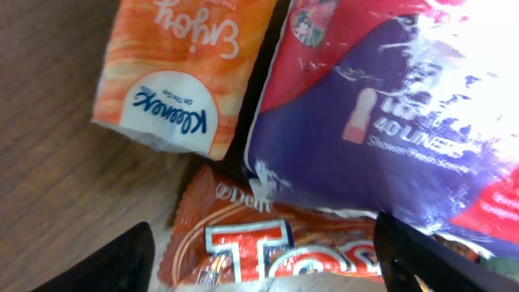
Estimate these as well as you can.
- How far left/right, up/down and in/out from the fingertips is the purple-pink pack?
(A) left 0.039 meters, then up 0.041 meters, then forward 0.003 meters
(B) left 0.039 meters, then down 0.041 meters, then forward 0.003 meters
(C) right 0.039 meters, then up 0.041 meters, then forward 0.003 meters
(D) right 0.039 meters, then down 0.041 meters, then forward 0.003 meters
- (C)
